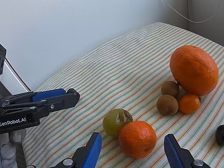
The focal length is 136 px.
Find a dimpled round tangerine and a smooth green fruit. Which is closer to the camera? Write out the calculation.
Dimpled round tangerine: at (137, 139), depth ≈ 11.9 cm
Smooth green fruit: at (116, 122), depth ≈ 14.2 cm
Depths: 11.9 < 14.2
Answer: dimpled round tangerine
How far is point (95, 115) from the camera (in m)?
0.184
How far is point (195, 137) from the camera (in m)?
0.141
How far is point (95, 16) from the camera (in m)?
0.273
